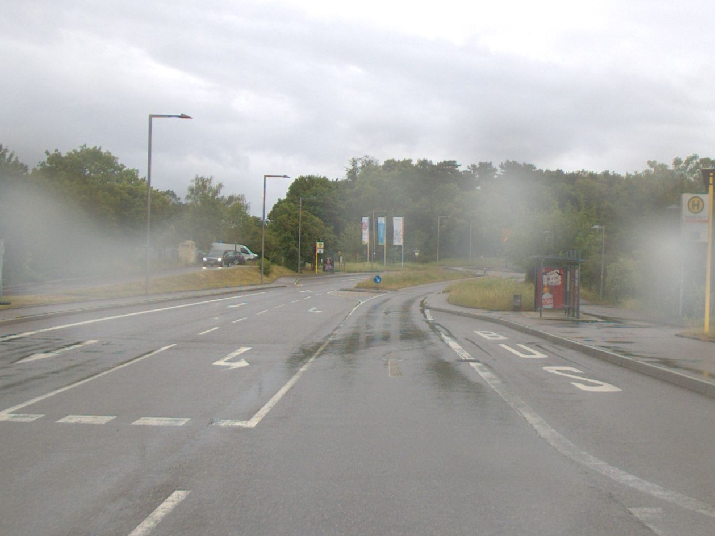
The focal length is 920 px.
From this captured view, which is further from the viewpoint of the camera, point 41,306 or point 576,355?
point 41,306

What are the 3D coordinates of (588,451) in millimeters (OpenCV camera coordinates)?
(1978, 1504, 7733)

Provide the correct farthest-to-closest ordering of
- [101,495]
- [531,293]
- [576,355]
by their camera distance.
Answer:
[531,293] → [576,355] → [101,495]

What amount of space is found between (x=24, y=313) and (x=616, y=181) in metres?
44.1

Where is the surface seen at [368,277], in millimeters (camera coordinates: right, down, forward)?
(958, 759, 77690)

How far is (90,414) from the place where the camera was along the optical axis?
372 inches

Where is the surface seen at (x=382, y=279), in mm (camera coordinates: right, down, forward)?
(2148, 915, 77723)

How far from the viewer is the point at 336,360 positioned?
1553 cm

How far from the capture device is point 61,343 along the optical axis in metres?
17.3

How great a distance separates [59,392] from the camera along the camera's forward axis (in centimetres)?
1086

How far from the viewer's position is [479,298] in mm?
43627

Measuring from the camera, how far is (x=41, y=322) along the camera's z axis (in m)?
21.9

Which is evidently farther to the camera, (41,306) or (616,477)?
(41,306)

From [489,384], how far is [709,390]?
293 cm

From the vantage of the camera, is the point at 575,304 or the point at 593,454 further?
the point at 575,304

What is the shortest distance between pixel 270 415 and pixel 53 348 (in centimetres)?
768

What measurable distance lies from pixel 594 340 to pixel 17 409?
1336cm

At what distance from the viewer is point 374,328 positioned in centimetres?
7038

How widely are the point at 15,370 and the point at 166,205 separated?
66517 mm

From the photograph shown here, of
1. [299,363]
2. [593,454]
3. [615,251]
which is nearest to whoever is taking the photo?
[593,454]

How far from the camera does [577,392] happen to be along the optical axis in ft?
38.5

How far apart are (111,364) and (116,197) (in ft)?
175

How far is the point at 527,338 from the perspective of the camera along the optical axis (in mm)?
21692
